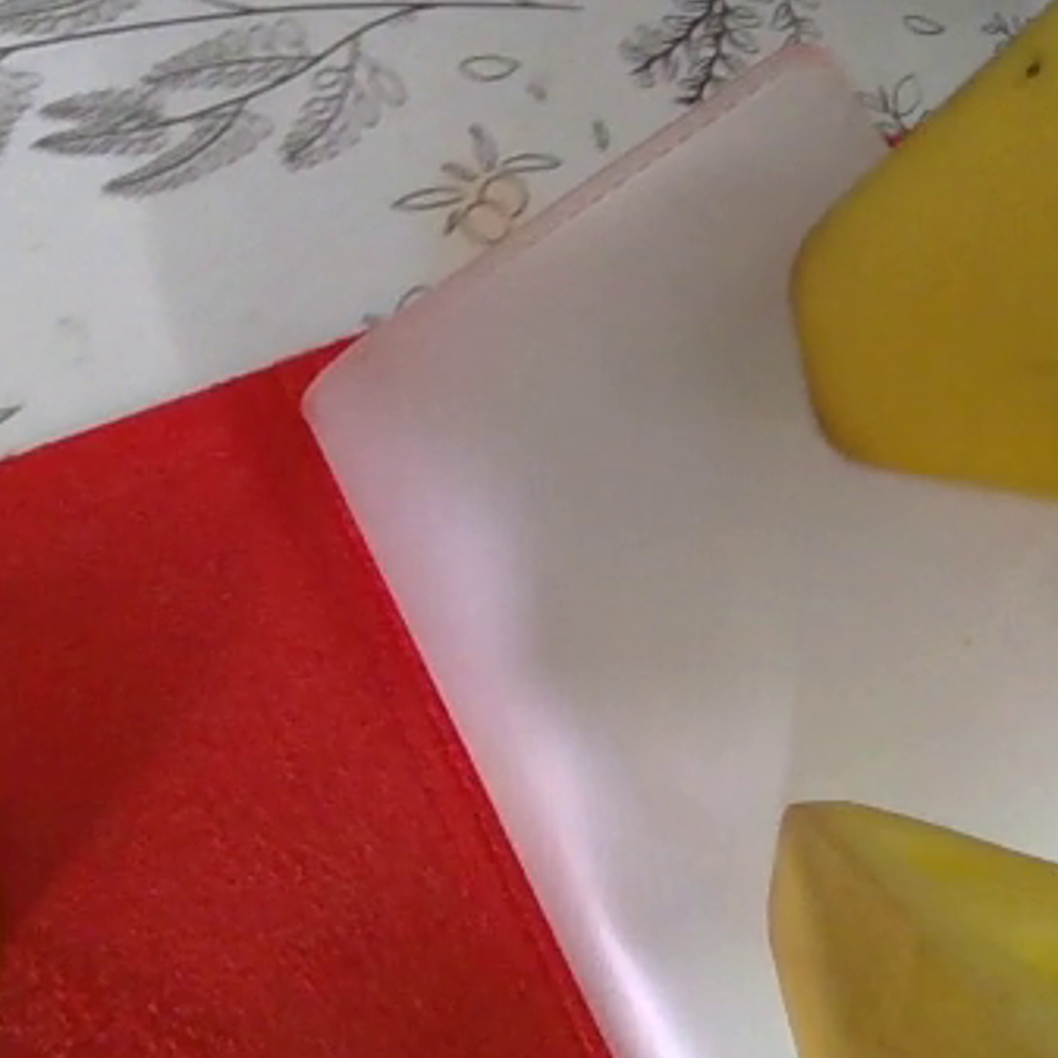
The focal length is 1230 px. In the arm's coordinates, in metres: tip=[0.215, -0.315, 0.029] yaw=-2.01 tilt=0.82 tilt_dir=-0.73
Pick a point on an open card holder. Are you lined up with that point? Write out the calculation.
Open card holder: at (130, 707)
Going straight down, the gripper lands at: (341, 870)
Offset right in the image ≈ -0.018 m
Offset up in the image ≈ 0.013 m
Image right, in the arm's axes = (cos(yaw), sin(yaw)) = (cos(-2.01), sin(-2.01)) = (-0.425, -0.905)
Image up, in the arm's axes = (-sin(yaw), cos(yaw)) = (0.905, -0.425)
Move = offset right · image right + offset up · image up = -0.018 · (-0.425, -0.905) + 0.013 · (0.905, -0.425) = (0.019, 0.011) m
Goal = tip + move = (0.215, -0.315) + (0.019, 0.011) = (0.234, -0.304) m
Distance to move = √(0.019² + 0.011²) = 0.022 m
Lined up (within 0.02 m)? 0.022 ≥ 0.02, so no
